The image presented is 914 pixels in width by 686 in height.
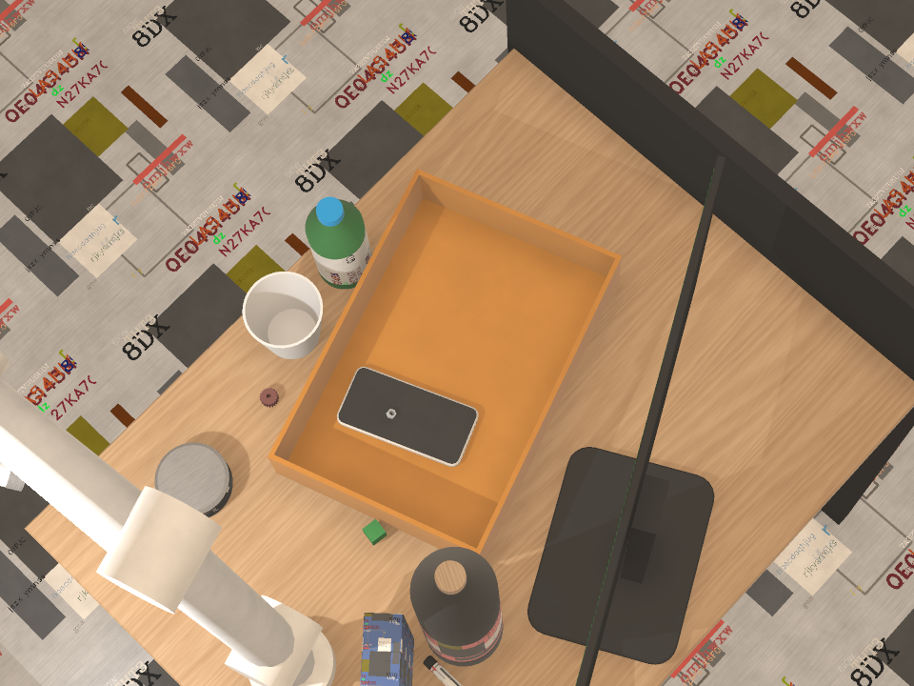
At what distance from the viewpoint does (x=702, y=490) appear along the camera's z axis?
81.16 inches

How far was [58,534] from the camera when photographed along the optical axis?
6.854ft

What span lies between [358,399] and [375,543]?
0.552 feet

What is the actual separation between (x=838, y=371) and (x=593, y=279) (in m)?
0.301

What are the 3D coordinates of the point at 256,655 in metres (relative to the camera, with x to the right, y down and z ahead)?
(-0.196, 0.306, 1.787)

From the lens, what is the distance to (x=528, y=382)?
6.942 feet

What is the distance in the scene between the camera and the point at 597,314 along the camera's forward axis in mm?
2095

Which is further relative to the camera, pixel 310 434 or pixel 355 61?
pixel 355 61

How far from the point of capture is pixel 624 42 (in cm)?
302.1

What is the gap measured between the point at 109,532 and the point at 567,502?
703 millimetres

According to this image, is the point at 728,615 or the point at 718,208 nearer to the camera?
the point at 718,208

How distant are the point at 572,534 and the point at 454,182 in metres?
0.452

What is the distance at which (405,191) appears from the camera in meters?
2.199

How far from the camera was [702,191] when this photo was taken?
7.037ft

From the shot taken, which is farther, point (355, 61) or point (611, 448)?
point (355, 61)

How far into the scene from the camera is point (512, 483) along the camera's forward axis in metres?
2.007

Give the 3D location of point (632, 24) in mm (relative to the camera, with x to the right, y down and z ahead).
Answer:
(291, -527, 3030)
